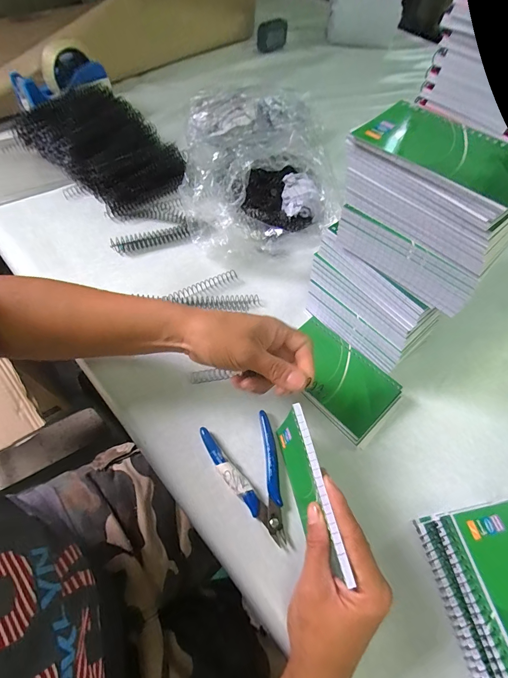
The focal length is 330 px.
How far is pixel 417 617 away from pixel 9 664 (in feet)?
0.947

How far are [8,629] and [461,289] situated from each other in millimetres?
394

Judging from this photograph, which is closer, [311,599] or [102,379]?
[311,599]

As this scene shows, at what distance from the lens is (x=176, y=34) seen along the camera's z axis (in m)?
0.733

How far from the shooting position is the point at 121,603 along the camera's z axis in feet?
1.095

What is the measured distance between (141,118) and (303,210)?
0.323 m

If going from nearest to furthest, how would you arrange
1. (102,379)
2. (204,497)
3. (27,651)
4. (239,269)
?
(27,651) → (204,497) → (102,379) → (239,269)

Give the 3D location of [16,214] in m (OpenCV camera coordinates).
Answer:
(-0.354, -0.186, 0.489)

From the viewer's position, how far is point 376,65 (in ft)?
2.877

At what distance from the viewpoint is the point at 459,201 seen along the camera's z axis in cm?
23.5

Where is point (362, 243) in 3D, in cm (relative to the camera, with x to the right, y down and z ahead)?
(10.4, -9.1, 31.4)

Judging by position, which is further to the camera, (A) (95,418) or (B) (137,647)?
(A) (95,418)

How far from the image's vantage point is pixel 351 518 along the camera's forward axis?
236 millimetres

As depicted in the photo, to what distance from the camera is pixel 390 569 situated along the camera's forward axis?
0.289m

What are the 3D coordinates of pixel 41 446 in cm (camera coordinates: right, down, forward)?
(-70.6, 35.6, 109.0)

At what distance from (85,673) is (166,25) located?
1026 mm

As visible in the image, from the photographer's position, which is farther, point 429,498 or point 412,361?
point 412,361

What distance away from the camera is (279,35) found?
32.39 inches

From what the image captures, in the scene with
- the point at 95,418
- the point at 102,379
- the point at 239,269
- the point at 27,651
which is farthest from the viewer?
the point at 95,418

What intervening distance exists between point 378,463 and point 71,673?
29.3cm

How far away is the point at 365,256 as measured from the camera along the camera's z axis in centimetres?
32.1

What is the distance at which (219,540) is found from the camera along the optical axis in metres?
0.301

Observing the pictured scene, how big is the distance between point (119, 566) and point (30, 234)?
452 mm
